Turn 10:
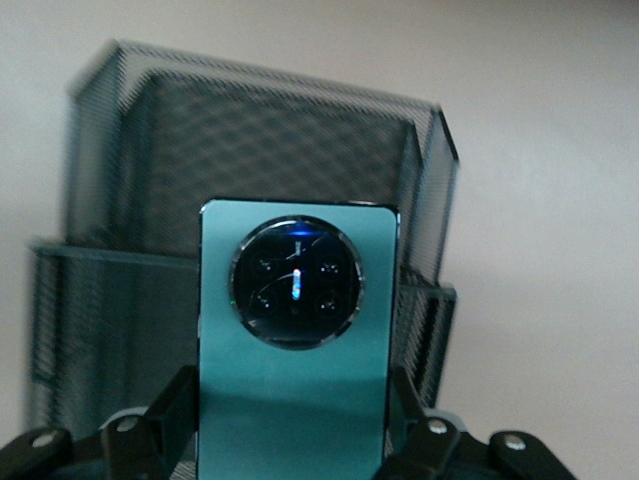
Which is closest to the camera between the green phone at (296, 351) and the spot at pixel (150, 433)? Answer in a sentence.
Out of the green phone at (296, 351) and the spot at pixel (150, 433), closest to the camera is the spot at pixel (150, 433).
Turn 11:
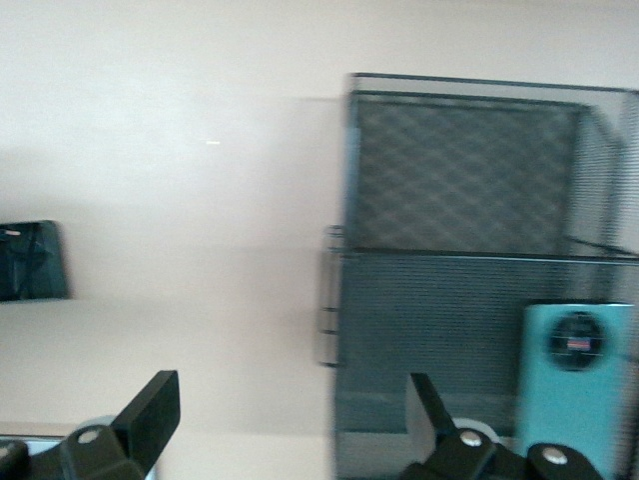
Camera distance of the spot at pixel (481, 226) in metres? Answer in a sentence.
Looking through the camera, the spot at pixel (481, 226) is about 0.403 m away.
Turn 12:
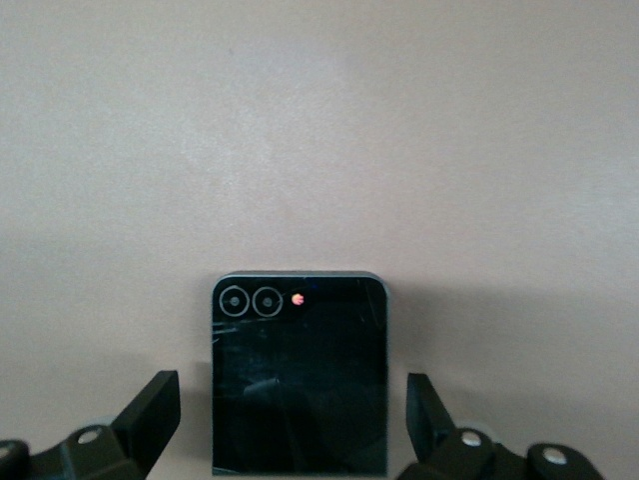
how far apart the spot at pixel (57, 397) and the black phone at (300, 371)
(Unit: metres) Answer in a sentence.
The actual distance between the spot at pixel (57, 397) and the black phone at (300, 371) is close to 0.114 m.
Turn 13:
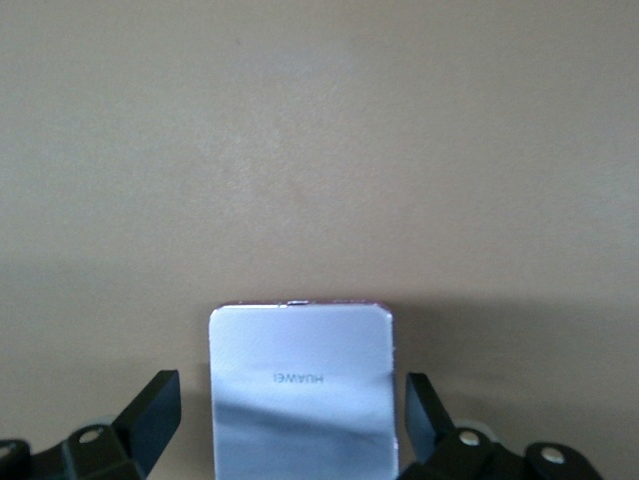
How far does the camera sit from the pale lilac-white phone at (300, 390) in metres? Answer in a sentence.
In this image, the depth of the pale lilac-white phone at (300, 390) is roughly 0.149 m.
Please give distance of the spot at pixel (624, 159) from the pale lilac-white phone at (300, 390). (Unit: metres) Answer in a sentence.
The actual distance between the spot at pixel (624, 159) and the pale lilac-white phone at (300, 390) is close to 0.162 m.
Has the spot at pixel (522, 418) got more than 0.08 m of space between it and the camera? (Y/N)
Y
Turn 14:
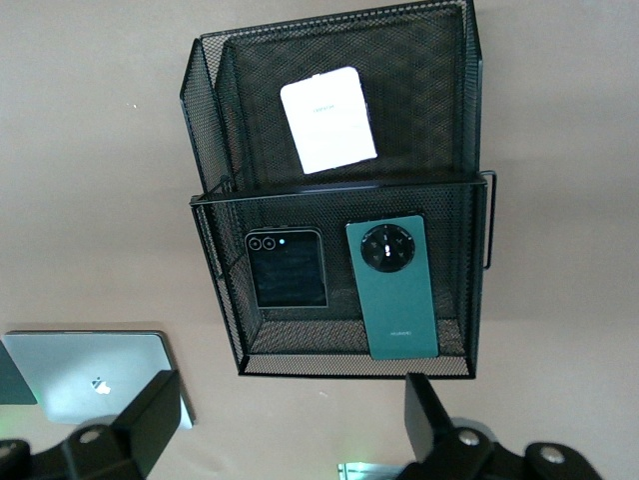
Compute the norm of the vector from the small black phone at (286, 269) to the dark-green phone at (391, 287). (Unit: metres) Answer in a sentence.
Going straight from the small black phone at (286, 269) to the dark-green phone at (391, 287) covers 0.100 m.
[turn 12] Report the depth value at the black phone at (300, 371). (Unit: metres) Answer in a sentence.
The z-distance from the camera to the black phone at (300, 371) is 0.152 m.
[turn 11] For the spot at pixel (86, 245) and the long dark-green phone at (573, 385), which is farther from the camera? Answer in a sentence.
As for the spot at pixel (86, 245) and the long dark-green phone at (573, 385), the farther away is the spot at pixel (86, 245).
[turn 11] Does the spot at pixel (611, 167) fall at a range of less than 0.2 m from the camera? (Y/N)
N
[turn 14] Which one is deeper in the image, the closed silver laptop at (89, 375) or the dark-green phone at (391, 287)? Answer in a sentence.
Measured from the camera, the farther of the dark-green phone at (391, 287) and the closed silver laptop at (89, 375) is the closed silver laptop.
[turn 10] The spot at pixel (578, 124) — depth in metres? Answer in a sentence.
The spot at pixel (578, 124) has a depth from the camera of 0.401 m.
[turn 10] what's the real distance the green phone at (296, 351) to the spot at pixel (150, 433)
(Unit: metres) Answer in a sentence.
The spot at pixel (150, 433) lies at a distance from the green phone at (296, 351) of about 0.052 m.
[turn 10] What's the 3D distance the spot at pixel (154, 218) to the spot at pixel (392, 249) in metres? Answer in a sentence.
The distance of the spot at pixel (154, 218) from the spot at pixel (392, 249) is about 0.283 m.
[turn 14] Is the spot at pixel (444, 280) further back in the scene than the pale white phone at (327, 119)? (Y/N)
Y
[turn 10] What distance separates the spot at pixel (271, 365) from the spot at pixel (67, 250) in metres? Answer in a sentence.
The 3D distance between the spot at pixel (271, 365) and the spot at pixel (67, 250) comes to 0.145 m.
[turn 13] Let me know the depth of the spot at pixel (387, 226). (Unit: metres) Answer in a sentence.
The depth of the spot at pixel (387, 226) is 0.166 m.
